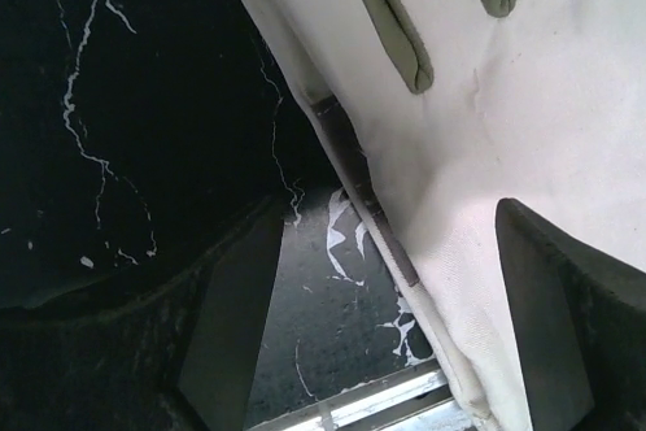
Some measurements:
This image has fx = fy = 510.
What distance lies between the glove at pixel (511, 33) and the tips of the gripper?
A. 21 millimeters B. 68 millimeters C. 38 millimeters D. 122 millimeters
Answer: B
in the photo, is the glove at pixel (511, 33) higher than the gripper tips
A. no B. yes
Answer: B
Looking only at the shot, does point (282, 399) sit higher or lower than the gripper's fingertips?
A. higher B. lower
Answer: B
